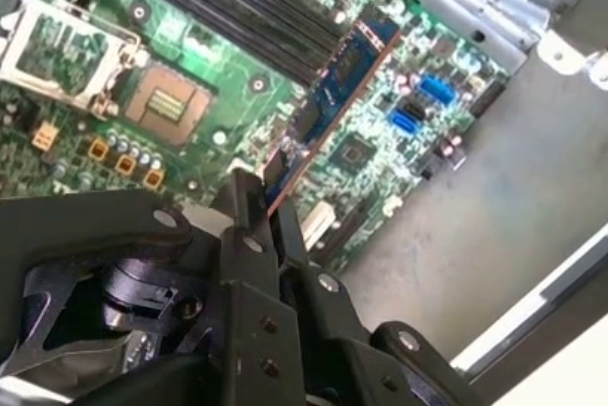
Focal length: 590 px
Operator: I'm curious how wide the processor chip at (167, 106) is.
Robot: 4.0 centimetres or so.
Operator: Camera distance of the processor chip at (167, 106)?
Robot: The processor chip at (167, 106) sits about 33.8 centimetres away.
